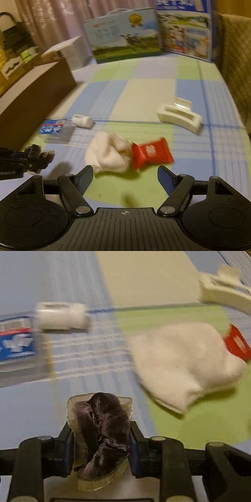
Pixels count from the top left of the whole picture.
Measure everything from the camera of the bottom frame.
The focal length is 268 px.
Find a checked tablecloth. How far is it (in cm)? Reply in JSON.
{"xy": [134, 254], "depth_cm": 36.4}
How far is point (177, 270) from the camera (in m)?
0.358
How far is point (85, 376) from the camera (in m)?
0.241
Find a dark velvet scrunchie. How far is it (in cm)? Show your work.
Location: (100, 434)
Edges: (100, 392), (105, 476)
Span in the image = √((105 - 100)² + (476 - 392)²) = 84 px
Physical span ≈ 4.3 cm
Depth = focal length × physical span / span in the image = 268 × 4.3 / 84 = 13.7 cm
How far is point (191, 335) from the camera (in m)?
0.214
